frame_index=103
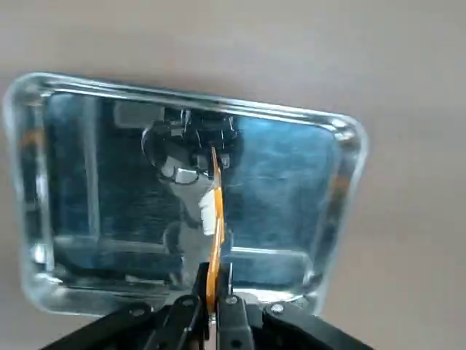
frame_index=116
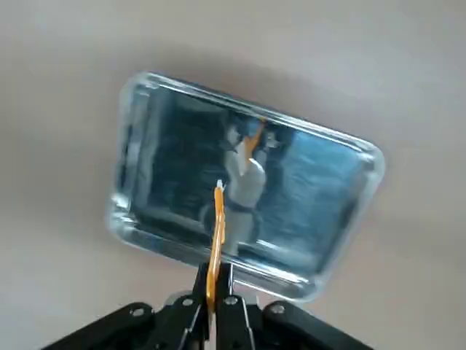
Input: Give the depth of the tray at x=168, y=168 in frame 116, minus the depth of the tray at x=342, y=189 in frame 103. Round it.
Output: 8 centimetres
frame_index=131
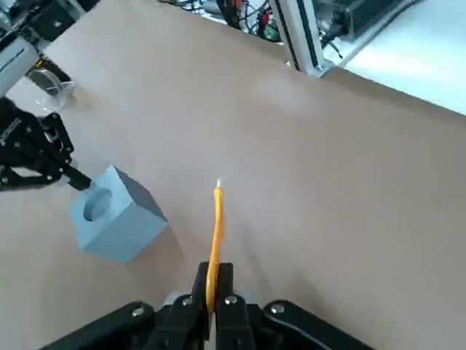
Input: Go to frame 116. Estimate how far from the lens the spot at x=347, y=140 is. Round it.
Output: 28 centimetres
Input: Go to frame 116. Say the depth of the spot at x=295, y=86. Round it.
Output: 28 centimetres
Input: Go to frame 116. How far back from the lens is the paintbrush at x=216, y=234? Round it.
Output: 17 centimetres
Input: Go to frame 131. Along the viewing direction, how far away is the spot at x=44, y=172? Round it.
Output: 35 centimetres
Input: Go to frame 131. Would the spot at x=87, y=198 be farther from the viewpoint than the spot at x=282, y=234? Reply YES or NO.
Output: YES
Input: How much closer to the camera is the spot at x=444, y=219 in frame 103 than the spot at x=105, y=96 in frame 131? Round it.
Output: 45 centimetres
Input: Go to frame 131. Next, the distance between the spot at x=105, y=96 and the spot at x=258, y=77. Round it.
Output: 43 centimetres
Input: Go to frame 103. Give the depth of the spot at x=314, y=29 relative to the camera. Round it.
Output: 22 centimetres
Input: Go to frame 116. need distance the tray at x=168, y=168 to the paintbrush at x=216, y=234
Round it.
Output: 18 centimetres
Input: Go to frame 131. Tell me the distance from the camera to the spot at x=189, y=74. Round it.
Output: 60 centimetres
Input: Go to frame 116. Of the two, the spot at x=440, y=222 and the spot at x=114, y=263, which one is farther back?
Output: the spot at x=114, y=263
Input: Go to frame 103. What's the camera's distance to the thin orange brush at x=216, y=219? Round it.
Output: 17 centimetres
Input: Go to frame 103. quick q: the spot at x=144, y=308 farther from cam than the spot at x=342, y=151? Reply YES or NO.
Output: NO
